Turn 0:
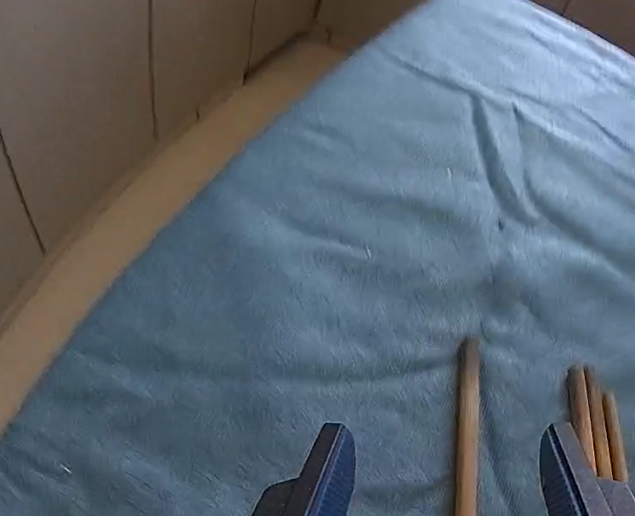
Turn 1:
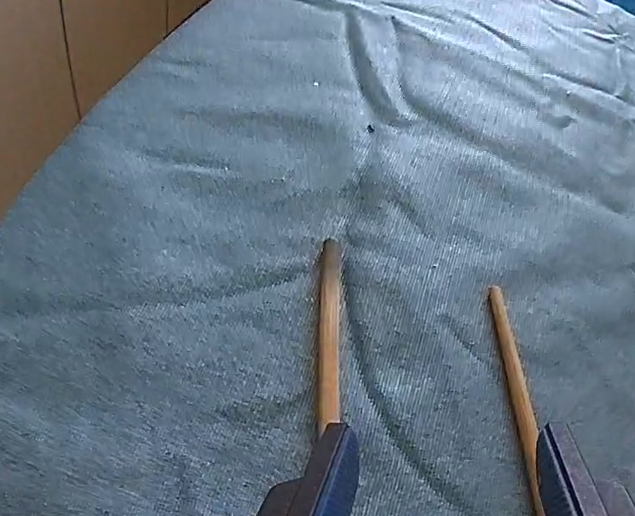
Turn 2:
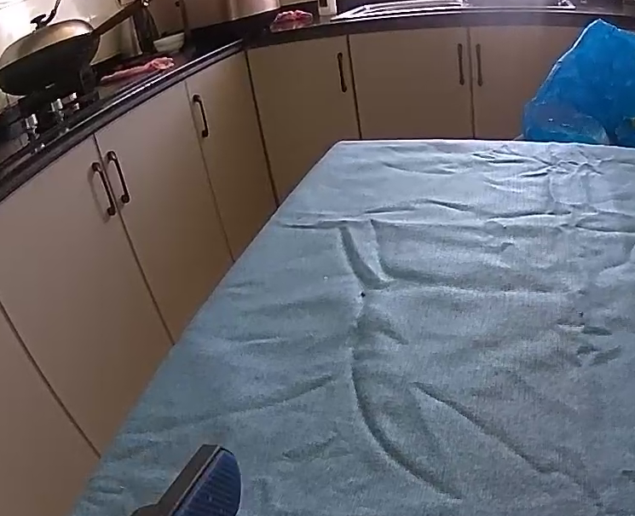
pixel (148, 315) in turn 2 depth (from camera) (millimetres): 1281
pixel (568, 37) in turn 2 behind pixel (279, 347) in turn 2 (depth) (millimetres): 924
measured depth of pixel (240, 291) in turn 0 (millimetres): 218
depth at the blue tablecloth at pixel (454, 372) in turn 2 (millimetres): 327
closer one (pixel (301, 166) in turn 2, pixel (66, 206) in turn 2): pixel (66, 206) in turn 2
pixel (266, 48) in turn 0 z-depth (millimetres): 1500
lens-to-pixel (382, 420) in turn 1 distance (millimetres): 179
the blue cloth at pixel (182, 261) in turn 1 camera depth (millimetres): 205
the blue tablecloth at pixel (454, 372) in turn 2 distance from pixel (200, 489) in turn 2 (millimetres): 257
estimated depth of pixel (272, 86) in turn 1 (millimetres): 271
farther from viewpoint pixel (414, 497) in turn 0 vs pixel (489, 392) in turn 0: pixel (489, 392) in turn 0
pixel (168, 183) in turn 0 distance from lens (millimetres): 1239
